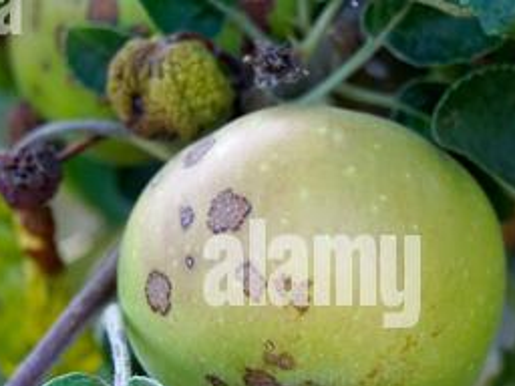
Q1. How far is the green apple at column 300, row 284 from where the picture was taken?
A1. 42.3 centimeters

